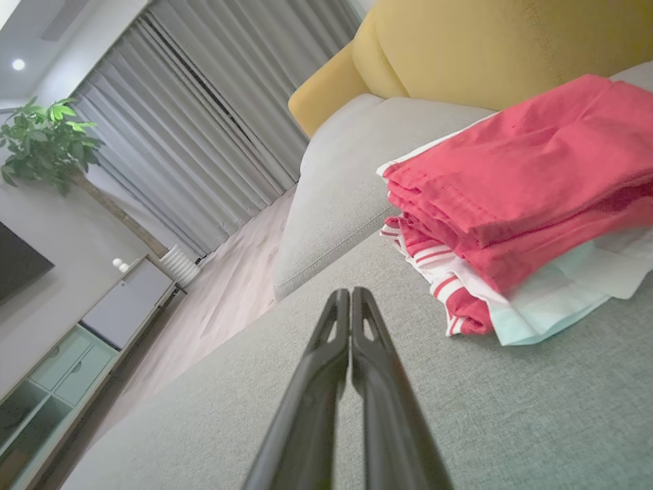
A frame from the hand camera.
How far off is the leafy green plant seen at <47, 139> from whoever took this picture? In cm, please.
274.2 cm.

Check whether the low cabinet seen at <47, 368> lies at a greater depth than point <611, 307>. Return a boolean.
True

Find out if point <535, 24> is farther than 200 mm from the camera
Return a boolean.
True

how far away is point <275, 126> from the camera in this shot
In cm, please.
353.7 cm.

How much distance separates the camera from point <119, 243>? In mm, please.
3262 mm.

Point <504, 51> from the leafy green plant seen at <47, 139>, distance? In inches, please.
131.7 in.

